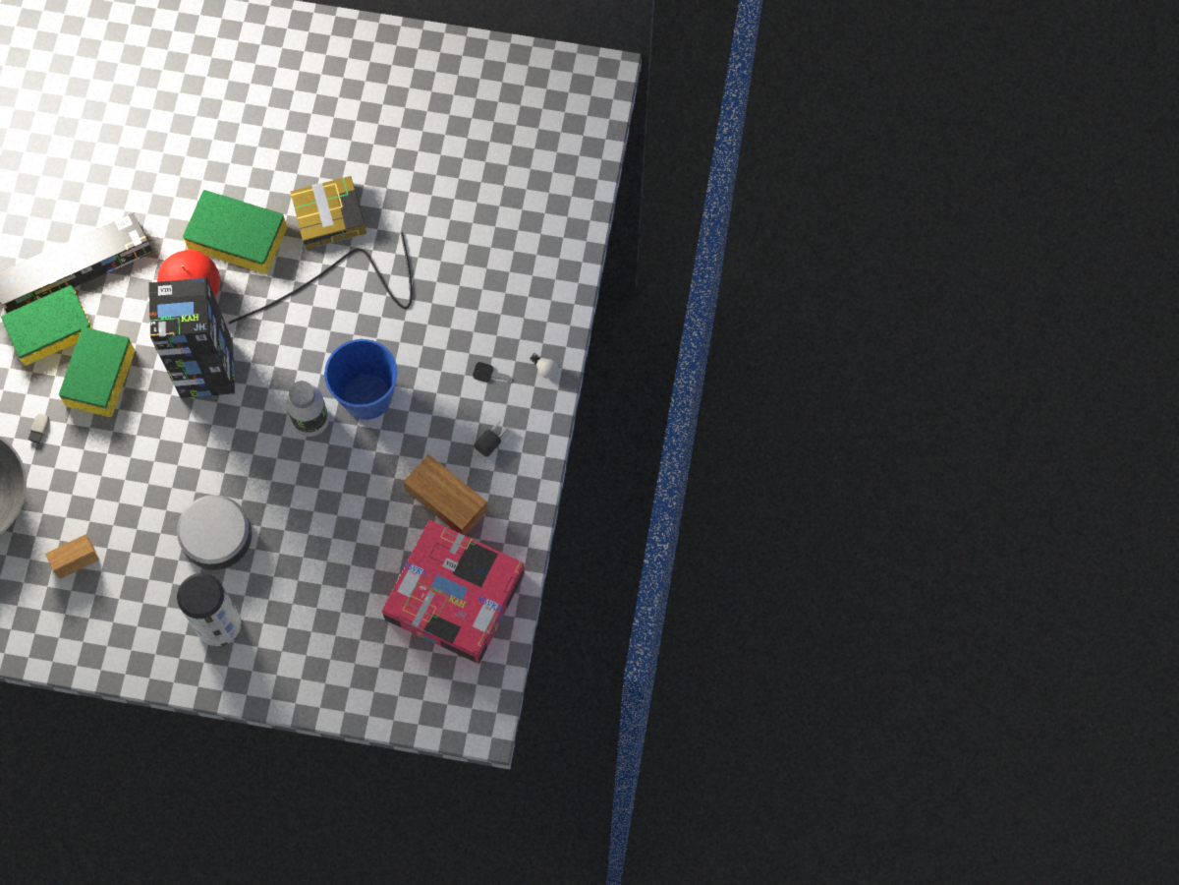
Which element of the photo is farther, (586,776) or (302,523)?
(586,776)

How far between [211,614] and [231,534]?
0.510 feet

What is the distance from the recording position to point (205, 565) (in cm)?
252.0

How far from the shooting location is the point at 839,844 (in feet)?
10.532

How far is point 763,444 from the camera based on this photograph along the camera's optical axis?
11.228ft

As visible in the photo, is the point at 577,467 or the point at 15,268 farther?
the point at 577,467

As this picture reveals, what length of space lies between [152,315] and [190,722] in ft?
3.333

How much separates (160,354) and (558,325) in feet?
1.609

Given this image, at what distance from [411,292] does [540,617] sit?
82.4 cm

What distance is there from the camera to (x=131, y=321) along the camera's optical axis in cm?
264.5

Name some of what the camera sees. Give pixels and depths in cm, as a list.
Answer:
- bulb (544, 366): 260.3 cm

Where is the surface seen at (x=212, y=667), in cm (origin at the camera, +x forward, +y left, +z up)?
(249.9, 44.0, -26.2)

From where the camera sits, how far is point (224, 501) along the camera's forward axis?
8.302 feet

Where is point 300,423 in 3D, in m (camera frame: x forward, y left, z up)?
(2.554, 0.346, 0.023)

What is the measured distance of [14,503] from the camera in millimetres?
2546

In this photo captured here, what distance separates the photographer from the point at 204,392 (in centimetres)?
260.1

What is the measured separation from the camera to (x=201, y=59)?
276.8cm

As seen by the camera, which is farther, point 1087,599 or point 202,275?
point 1087,599
